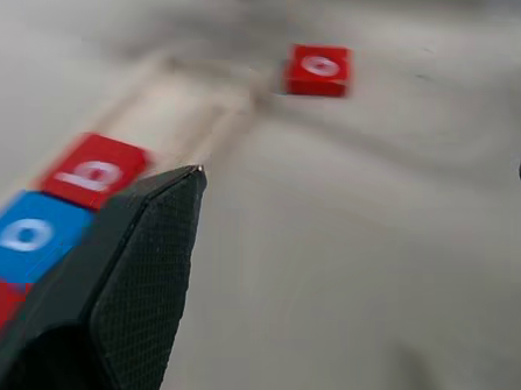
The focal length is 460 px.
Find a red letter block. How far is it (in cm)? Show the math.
Location: (103, 164)
Endpoints: (66, 199), (124, 143)
Size in pixels = sqrt((124 - 66)^2 + (199 - 143)^2) = 81 px
Physical size ≈ 3.1 cm
Distance from the camera = focal length * physical size / size in pixels = 460 * 3.1 / 81 = 17.6 cm
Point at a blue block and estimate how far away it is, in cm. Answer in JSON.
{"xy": [40, 227], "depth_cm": 15.5}
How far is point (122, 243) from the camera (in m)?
0.067
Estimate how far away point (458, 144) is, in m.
0.207
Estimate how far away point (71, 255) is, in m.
0.065
